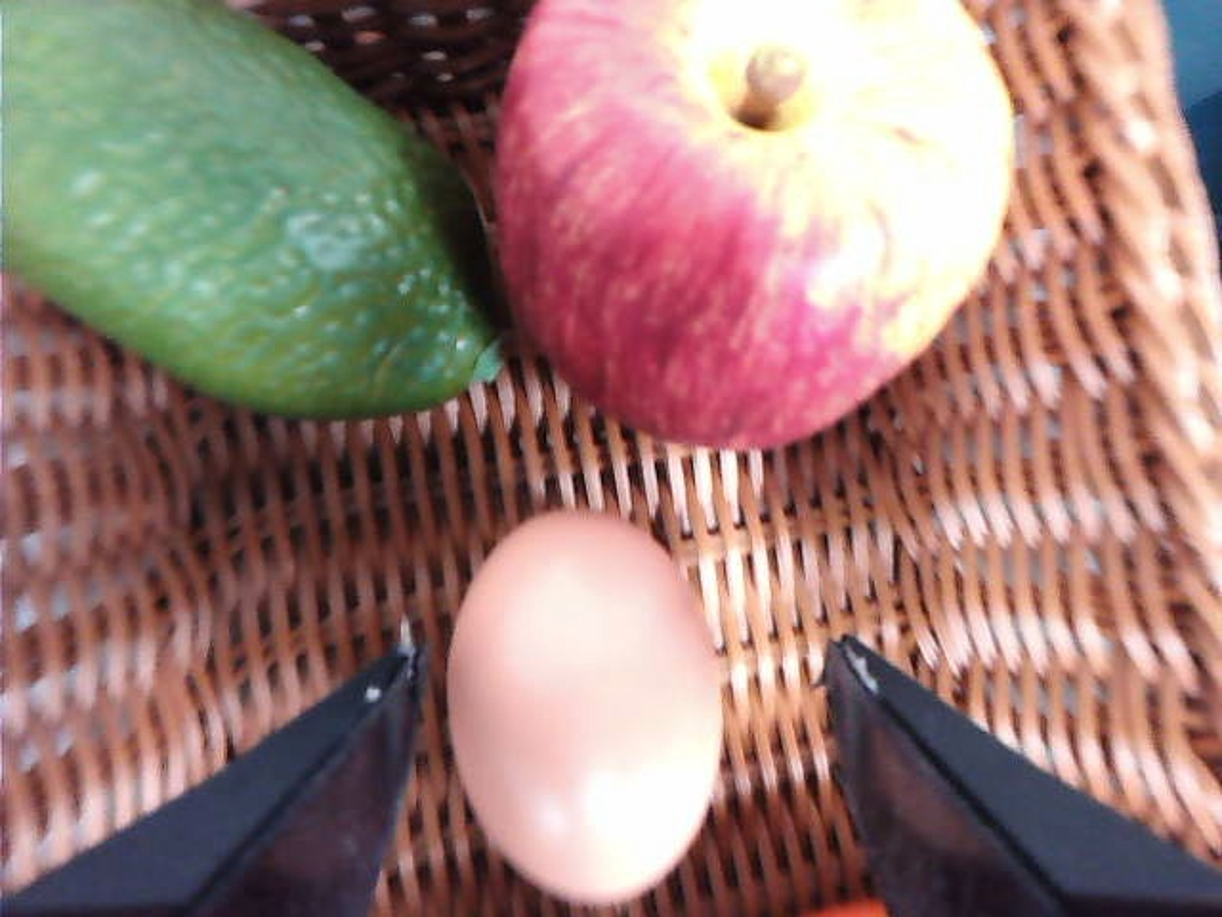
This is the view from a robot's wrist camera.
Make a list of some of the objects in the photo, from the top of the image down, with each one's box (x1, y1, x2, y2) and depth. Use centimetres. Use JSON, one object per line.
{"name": "brown wicker basket", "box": [2, 0, 1222, 915], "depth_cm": 14.7}
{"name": "red apple", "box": [495, 0, 1012, 447], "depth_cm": 9.8}
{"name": "green avocado", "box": [0, 0, 500, 418], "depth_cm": 10.9}
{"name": "brown egg", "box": [447, 512, 722, 904], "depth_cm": 12.7}

